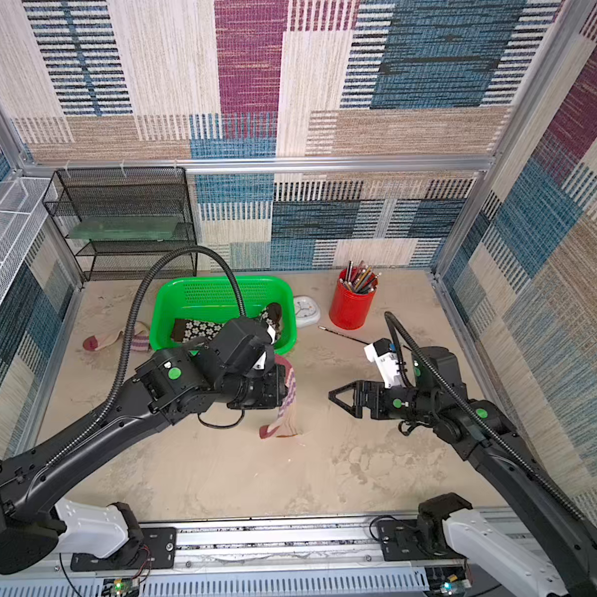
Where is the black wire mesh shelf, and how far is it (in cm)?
(119, 223), 108.1 cm
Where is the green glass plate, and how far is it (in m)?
(83, 227), 1.028 m
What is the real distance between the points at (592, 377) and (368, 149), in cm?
68.1
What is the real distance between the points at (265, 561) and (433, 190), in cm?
101.1
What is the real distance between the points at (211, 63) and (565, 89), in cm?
72.3
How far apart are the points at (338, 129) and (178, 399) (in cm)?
77.7
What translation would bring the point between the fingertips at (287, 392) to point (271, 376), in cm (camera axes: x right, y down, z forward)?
-3.4, -4.5, -9.0
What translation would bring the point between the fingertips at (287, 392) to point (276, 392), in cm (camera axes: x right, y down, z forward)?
-2.8, -2.2, -10.2
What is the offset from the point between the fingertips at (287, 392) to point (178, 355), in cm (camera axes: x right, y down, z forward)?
-15.7, -8.9, -19.7
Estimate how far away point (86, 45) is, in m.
0.756
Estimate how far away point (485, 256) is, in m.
1.044
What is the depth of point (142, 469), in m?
0.851
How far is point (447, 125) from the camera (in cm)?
90.7
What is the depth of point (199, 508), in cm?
79.6
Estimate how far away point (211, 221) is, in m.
1.120
